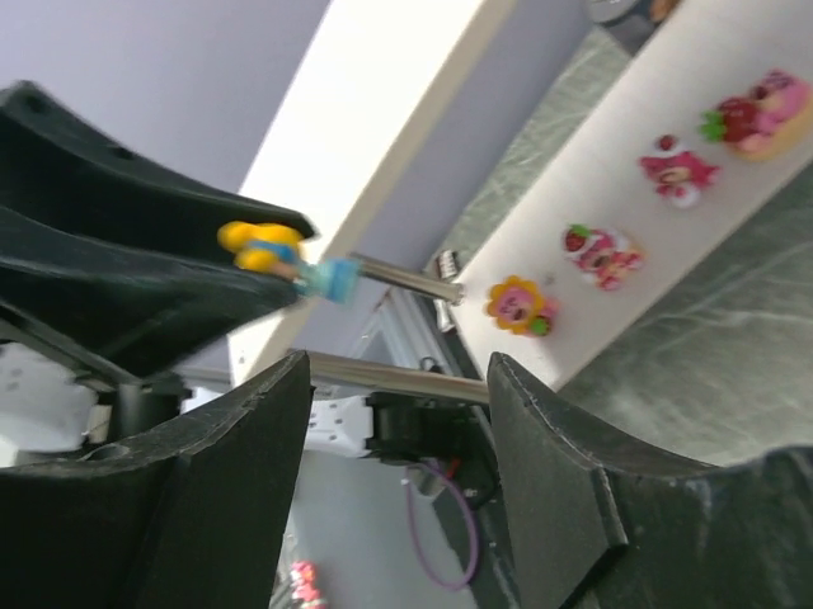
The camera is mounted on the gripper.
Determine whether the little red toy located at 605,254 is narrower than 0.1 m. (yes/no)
Yes.
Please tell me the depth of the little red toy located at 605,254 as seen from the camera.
42.4 cm.
